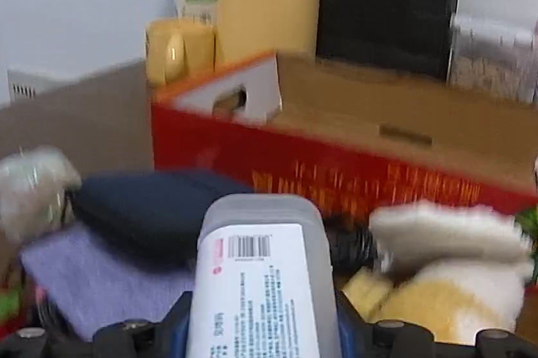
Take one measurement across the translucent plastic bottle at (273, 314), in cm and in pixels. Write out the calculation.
Real size ≈ 3.3 cm
Endpoints: (191, 314), (336, 314)
Apparent size = 336 − 191 = 145 px
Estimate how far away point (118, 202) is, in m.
0.223
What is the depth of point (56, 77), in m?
1.204
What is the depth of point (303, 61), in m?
0.518
